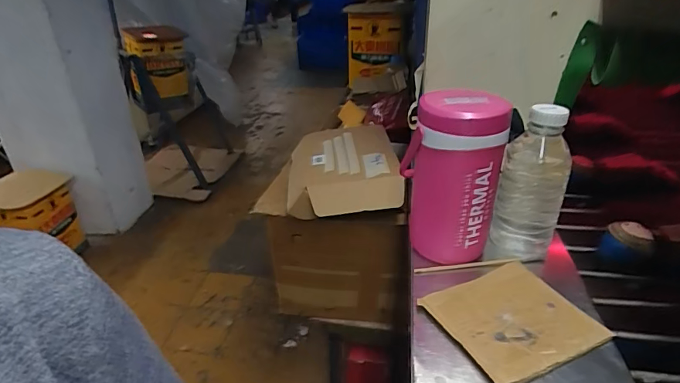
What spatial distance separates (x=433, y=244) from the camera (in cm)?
64.6

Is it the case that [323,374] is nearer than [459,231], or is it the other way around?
[459,231]

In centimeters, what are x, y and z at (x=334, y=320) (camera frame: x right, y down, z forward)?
(-1.2, 32.1, 106.5)

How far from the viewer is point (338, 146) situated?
1091mm

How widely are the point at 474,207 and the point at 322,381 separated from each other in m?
1.03

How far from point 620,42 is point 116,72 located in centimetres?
200.7

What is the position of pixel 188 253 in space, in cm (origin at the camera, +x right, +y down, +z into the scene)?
(-74.0, 30.3, 209.2)

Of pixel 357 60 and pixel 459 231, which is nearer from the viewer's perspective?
pixel 459 231

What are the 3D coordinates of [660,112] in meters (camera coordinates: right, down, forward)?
(1.016, -0.251, 1.361)

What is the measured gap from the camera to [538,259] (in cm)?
65.1

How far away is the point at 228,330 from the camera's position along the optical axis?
163.6cm

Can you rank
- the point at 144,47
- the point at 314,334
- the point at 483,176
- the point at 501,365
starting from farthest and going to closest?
the point at 144,47 > the point at 314,334 > the point at 483,176 > the point at 501,365

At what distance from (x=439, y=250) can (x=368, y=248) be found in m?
0.30

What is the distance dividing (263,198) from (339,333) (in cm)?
40.1

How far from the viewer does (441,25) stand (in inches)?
31.14

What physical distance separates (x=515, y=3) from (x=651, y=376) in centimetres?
60.0

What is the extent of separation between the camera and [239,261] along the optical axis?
194.3cm

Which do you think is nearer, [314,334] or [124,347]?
[124,347]

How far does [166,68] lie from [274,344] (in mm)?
1589

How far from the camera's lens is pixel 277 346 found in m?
1.55

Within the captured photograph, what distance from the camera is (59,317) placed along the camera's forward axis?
169 mm

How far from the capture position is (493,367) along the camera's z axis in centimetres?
47.2

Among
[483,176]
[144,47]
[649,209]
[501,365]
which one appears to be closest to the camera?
[501,365]
